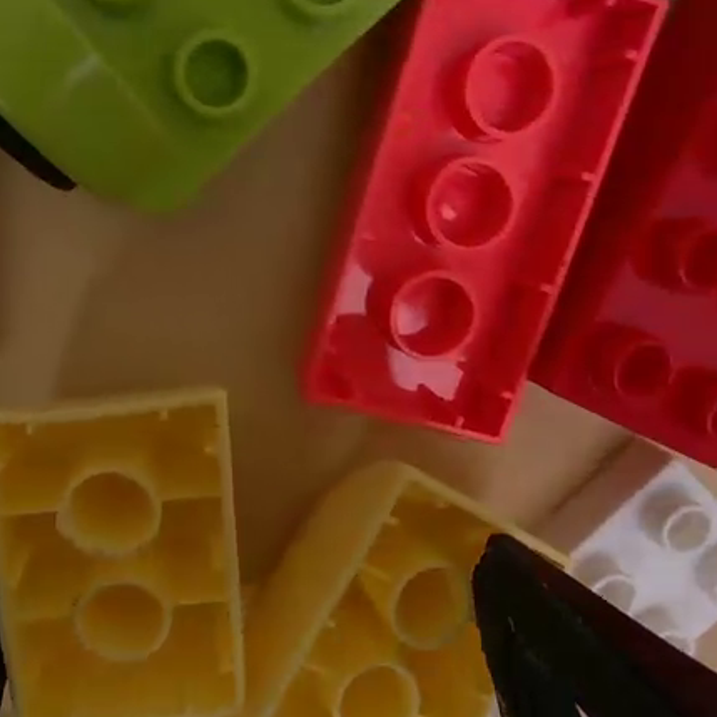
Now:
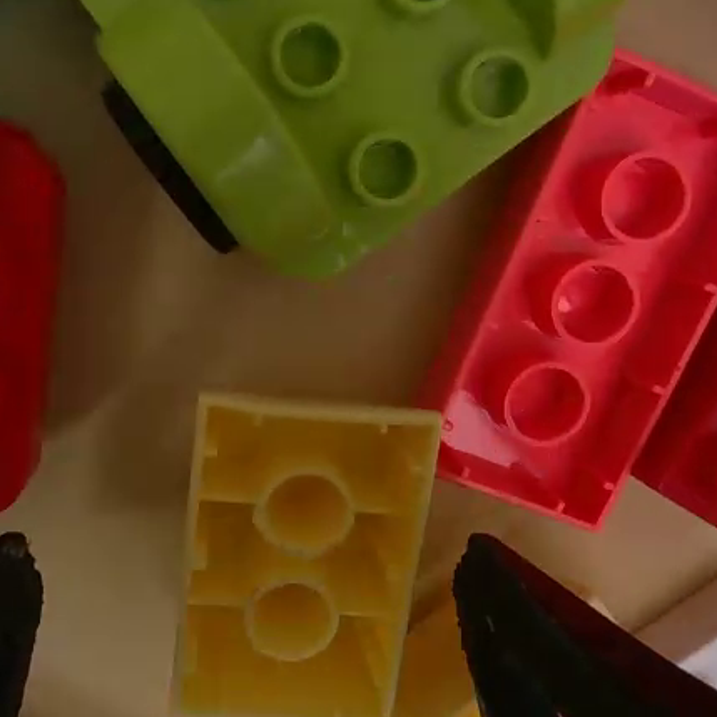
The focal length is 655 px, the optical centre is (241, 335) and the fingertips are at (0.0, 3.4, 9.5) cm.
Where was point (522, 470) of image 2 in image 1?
[419, 389]
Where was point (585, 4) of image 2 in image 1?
out of view
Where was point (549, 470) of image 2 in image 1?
[446, 385]
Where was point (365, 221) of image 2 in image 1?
[204, 137]
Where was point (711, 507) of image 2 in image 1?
[605, 400]
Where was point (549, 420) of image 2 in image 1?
[440, 333]
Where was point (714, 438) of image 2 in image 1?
[604, 330]
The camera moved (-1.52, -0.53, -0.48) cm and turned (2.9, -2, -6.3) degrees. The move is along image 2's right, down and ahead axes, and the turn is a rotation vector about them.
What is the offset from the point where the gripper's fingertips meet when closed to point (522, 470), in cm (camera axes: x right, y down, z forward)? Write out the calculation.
In image 1: (419, 389)
Lens distortion: small
Without the rotation = (419, 389) rotated by (-2.9, 2, 6.3) degrees = (436, 444)
Disparity in x = 436 - 522 = -86 px
Pixels from centre = 436 - 241 = 195 px
Depth = (focal length * move right - pixels from centre * move ahead) / disparity = (655 * (-1.52) - 195 * (-0.48)) / (-86) = (-995.6 - (-93.6)) / (-86) = -902 / (-86) = 10.5 cm
Right of the camera = (x - centre x) * depth / focal length = (522 - 241) * 10.5 / 655 = 4.5 cm
Down from the camera = (y - centre y) * depth / focal length = (470 - 335) * 10.5 / 655 = 2.2 cm
From the fingertips = (right, down, depth) - fingertips = (4.5, 2.2, 10.5) - (0.0, 3.4, 9.5) = (4.5, -1.2, 1.0) cm
If I closed now, would that point be between the fingertips? maybe
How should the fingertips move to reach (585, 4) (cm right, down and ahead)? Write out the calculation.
In image 1: out of view, so can't triangulate
Estimated depth: about 7.5 cm
Right of the camera = (x - centre x) * depth / focal length = (585 - 241) * 7.5 / 655 = 3.9 cm
Down from the camera = (y - centre y) * depth / focal length = (4 - 335) * 7.5 / 655 = -3.8 cm
From the fingertips = (right, down, depth) - fingertips = (3.9, -3.8, 7.5) - (0.0, 3.4, 9.5) = (3.9, -7.2, -2.0) cm
If I closed now, would that point be between the fingertips? no
